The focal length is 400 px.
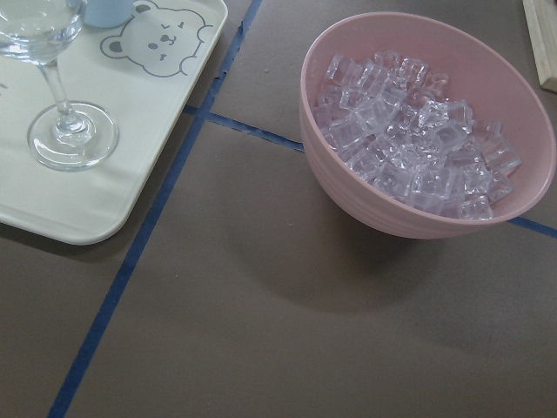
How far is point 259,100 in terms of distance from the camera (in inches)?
15.64

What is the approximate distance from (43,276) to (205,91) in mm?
215

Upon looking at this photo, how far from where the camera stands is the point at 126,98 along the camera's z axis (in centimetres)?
36.8

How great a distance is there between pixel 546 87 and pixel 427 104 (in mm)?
253

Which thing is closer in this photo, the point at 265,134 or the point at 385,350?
the point at 385,350

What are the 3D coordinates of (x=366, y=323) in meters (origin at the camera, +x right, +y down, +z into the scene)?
(0.068, 0.087, 0.313)

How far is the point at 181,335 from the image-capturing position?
0.933 ft

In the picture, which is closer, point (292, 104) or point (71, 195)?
point (71, 195)

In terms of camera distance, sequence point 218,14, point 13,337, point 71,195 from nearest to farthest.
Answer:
point 13,337 → point 71,195 → point 218,14

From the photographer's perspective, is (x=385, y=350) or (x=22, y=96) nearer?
(x=385, y=350)

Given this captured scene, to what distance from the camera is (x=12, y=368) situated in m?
0.257

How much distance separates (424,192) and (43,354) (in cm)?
28.3

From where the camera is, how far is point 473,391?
304 millimetres

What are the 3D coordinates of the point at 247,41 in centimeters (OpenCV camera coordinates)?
(-3.4, -18.2, 43.3)

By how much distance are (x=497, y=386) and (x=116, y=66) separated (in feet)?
1.401

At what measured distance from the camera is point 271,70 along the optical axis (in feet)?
1.375

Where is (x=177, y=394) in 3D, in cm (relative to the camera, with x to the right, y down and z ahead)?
(-6.7, 12.1, 26.7)

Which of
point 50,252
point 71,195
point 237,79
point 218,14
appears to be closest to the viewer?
point 50,252

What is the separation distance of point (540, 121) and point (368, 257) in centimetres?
17.3

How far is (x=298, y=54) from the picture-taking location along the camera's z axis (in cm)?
43.8

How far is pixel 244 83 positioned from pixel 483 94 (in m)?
0.222

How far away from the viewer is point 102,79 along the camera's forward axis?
0.374m

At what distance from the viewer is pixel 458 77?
36.6 cm
